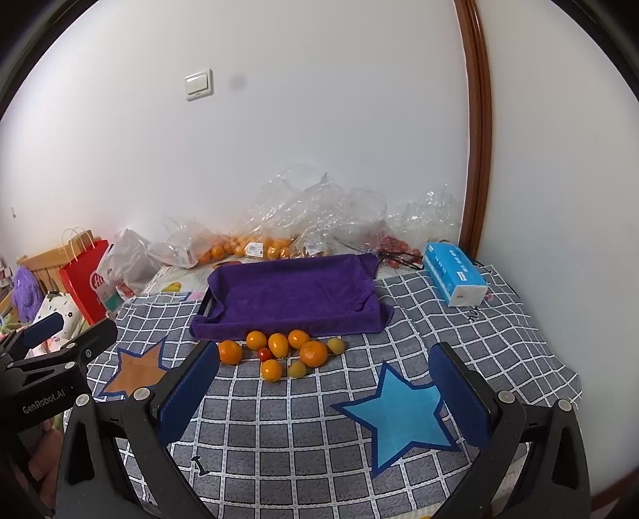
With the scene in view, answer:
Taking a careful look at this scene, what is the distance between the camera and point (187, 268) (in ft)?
2.004

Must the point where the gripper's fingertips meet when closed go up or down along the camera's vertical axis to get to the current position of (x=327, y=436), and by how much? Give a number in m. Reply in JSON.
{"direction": "down", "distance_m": 0.166}

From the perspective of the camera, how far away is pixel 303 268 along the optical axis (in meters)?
0.566

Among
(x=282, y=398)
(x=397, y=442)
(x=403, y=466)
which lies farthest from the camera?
(x=282, y=398)

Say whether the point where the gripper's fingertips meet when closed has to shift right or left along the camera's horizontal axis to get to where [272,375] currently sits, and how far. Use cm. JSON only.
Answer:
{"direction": "left", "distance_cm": 7.6}

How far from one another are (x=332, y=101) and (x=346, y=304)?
51.5 cm

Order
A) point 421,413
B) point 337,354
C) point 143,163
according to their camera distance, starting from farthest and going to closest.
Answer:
1. point 143,163
2. point 337,354
3. point 421,413

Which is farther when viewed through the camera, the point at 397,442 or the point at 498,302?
the point at 498,302

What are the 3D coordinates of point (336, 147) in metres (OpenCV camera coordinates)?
(0.033, -0.335, 0.601)

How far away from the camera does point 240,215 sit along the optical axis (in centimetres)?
69.1

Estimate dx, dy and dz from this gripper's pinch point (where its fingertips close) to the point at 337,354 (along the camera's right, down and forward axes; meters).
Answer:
(0.020, 0.093, 0.241)

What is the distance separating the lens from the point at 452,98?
50.7cm

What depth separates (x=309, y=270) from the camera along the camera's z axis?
1.860ft

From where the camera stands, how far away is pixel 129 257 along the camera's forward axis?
59.8 centimetres

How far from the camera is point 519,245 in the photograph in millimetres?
478

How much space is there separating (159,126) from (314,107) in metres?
0.480

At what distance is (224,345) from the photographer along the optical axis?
0.355 meters

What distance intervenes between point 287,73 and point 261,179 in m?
0.315

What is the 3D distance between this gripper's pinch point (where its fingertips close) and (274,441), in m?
0.221

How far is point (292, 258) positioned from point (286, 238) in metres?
0.070

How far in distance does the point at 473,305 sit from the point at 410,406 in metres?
0.270

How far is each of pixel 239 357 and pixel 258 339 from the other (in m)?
0.045

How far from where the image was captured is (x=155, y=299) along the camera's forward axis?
0.495 meters

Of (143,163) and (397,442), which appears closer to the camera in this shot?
(397,442)

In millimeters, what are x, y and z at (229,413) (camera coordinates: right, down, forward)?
(-130, 193, 279)

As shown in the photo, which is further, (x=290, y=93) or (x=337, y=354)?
(x=290, y=93)

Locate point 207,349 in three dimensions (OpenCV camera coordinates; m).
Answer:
(-0.051, 0.034, 0.096)
